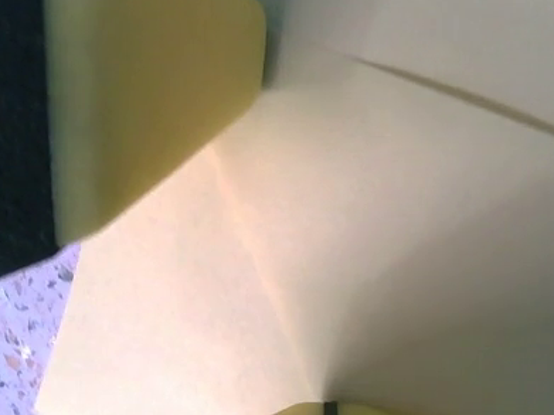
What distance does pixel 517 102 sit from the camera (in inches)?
2.75

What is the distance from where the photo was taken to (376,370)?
0.087 meters

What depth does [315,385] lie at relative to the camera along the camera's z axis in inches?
3.69

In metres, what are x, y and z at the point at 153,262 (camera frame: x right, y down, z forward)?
(-0.023, 0.010, 0.106)

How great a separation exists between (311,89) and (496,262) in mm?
37

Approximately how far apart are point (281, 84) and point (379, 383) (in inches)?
1.96

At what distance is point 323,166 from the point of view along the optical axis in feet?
0.279

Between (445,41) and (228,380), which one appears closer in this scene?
(445,41)

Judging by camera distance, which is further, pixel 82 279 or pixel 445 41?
pixel 82 279

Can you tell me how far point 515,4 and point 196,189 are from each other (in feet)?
0.189

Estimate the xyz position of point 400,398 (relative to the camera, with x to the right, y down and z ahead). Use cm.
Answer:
(2.0, 3.1, 8.6)

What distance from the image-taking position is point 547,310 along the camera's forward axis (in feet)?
0.238

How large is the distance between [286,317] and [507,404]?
37mm

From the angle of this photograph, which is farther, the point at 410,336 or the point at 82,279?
the point at 82,279

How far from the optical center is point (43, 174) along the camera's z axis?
2.19 inches

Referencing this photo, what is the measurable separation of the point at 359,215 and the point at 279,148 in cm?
1.7

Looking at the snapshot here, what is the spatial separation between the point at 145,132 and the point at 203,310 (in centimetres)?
4.9

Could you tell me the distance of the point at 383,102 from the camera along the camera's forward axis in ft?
0.258

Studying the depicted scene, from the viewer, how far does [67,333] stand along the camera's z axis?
123 mm

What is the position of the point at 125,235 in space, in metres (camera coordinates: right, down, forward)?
(-0.029, 0.006, 0.108)

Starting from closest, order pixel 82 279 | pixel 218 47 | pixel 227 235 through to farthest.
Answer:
pixel 218 47 < pixel 227 235 < pixel 82 279

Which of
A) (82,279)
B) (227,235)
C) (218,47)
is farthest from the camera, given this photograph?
(82,279)

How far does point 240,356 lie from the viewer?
3.96 inches
